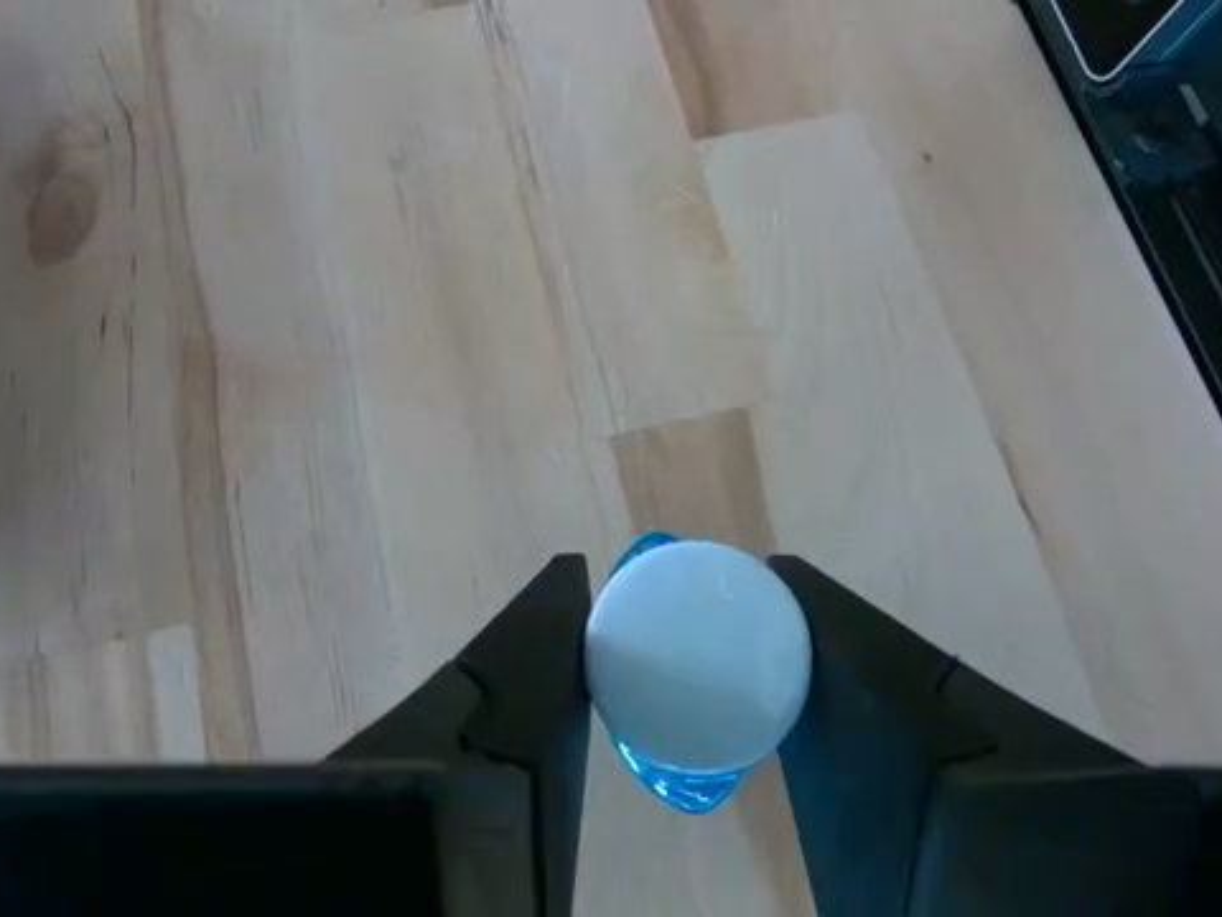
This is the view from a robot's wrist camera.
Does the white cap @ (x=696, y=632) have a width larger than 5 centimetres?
no
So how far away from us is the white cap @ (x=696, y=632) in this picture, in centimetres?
8.0
